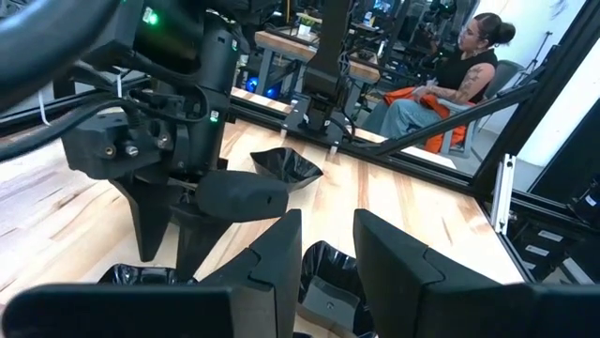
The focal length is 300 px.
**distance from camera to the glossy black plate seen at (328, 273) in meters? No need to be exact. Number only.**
0.32

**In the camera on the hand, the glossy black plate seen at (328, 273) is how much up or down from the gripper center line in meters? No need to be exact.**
0.15 down

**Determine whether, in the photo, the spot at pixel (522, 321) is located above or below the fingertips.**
below

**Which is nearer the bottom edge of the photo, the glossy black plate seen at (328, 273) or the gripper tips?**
the glossy black plate seen at (328, 273)

